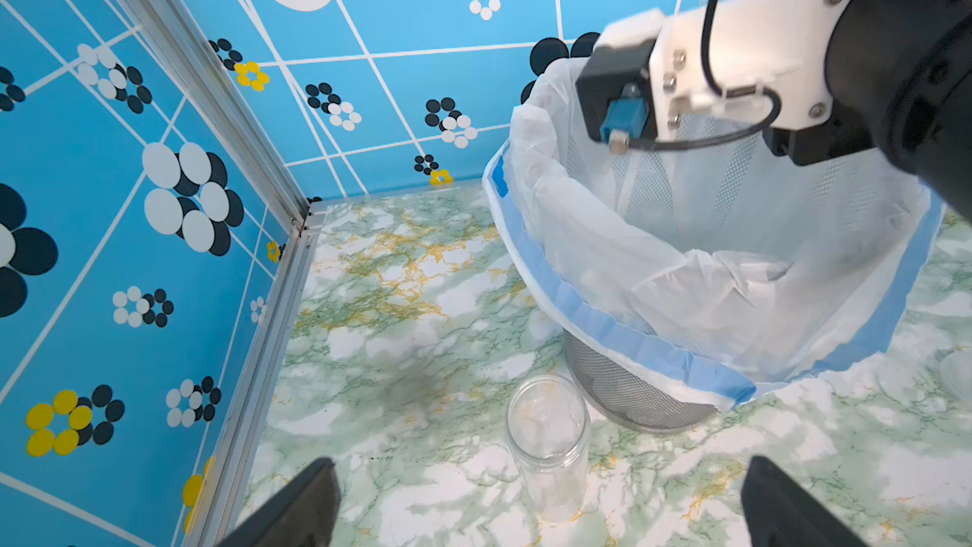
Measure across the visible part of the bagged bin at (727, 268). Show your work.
True size ≈ 28.1 cm
Edge pixels: (485, 185), (901, 315)
Apparent size = √((901 − 485)² + (315 − 185)²) = 436 px
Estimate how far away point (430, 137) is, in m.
0.629
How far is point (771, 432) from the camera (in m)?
0.404
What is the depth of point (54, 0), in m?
0.350
